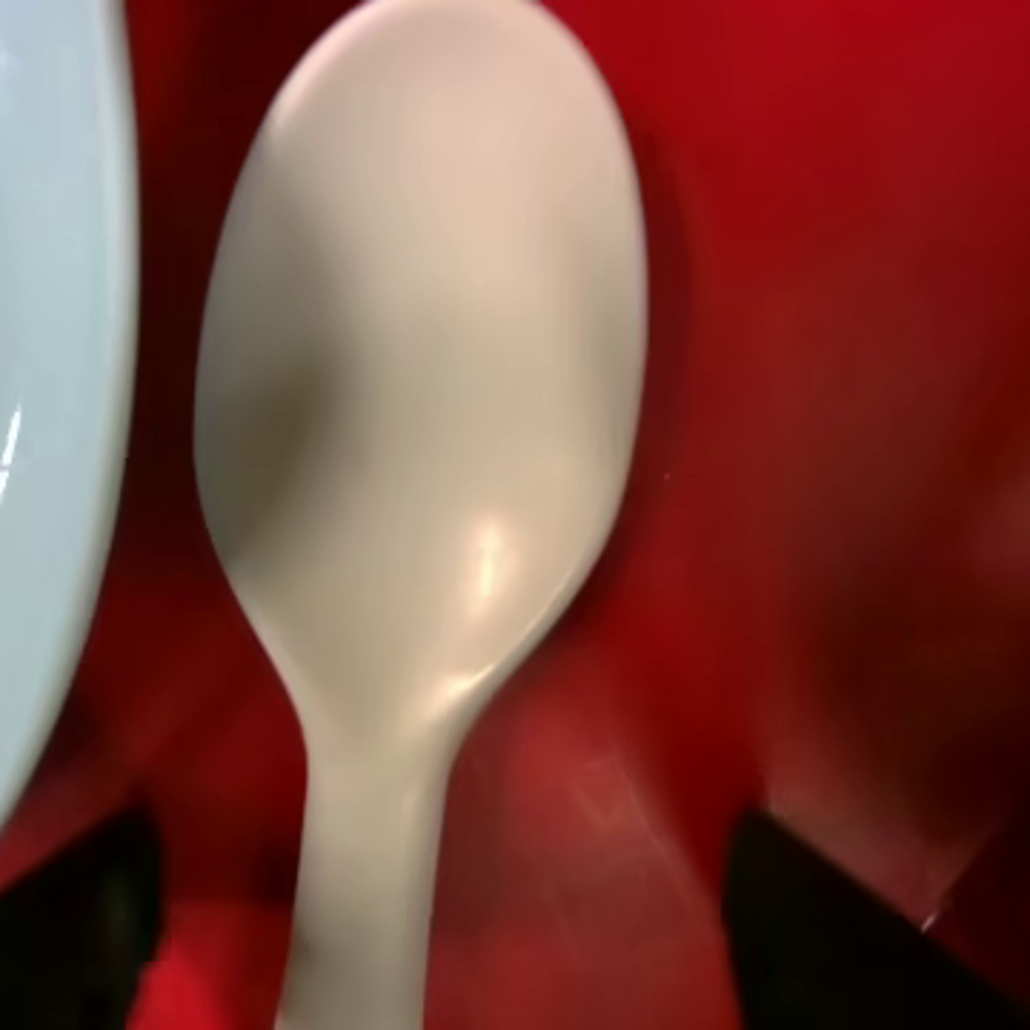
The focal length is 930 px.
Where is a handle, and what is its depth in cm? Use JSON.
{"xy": [353, 988], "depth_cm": 8.8}
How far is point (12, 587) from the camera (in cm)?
8.4
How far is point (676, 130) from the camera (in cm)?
7.1
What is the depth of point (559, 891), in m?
0.099
